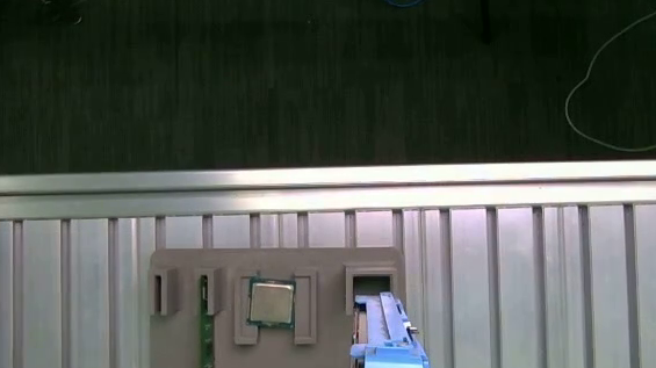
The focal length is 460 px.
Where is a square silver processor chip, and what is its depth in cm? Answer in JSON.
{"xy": [272, 297], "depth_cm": 36.5}
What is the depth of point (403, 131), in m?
1.210
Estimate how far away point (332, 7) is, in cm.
121.4
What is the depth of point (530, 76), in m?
1.231
